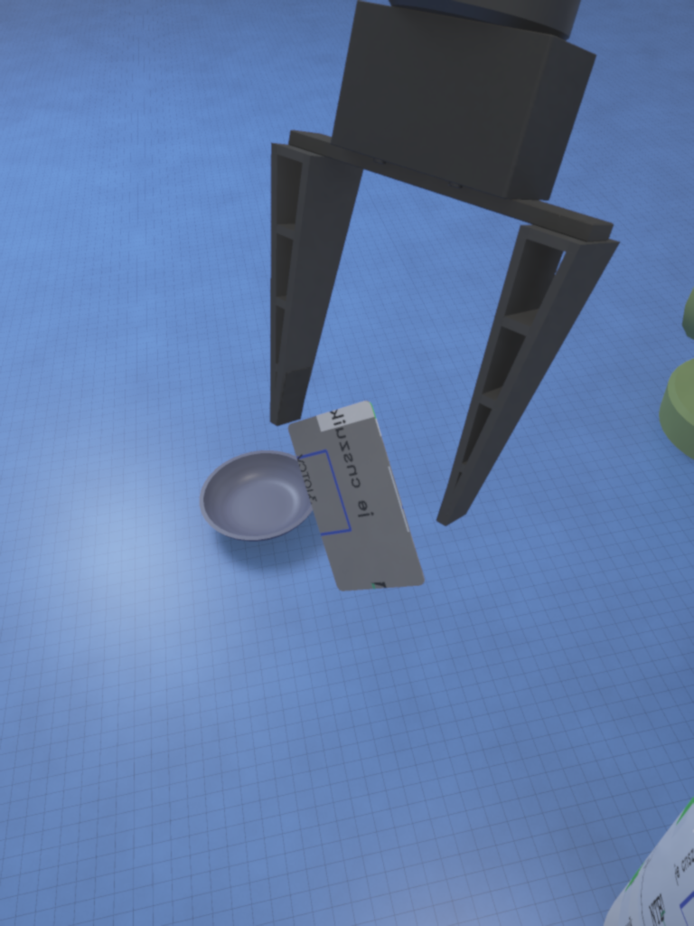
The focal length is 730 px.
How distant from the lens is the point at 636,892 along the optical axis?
0.925 feet

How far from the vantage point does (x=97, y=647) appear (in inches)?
17.86

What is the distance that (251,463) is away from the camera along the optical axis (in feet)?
1.775

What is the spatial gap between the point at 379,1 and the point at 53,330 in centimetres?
114.0

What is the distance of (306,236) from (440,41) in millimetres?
91

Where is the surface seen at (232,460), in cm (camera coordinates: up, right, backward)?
(0.2, -8.4, -53.6)

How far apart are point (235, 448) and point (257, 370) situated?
97mm

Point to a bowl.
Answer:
(256,496)

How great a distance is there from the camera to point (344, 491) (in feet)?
1.117

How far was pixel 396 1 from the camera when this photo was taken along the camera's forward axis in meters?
0.237

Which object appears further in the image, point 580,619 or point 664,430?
point 664,430

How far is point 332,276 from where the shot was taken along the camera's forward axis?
0.328 m

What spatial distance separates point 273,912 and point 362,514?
19.5 centimetres

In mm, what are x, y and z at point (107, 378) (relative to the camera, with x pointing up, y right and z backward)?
(75, -212, -644)

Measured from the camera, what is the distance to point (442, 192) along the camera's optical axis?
26.2 cm

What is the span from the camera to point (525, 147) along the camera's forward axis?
0.234 m
